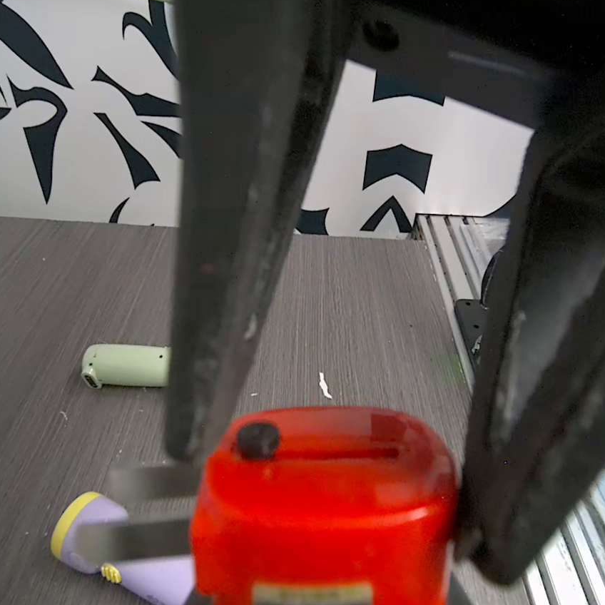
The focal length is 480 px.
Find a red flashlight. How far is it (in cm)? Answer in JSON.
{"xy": [326, 511], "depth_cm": 5.9}
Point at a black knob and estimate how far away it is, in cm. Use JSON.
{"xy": [259, 436], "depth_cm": 7.4}
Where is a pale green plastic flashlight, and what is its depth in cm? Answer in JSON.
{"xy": [130, 365], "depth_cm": 46.4}
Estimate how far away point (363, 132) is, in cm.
69.8
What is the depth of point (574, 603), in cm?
35.5
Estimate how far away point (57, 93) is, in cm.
66.6
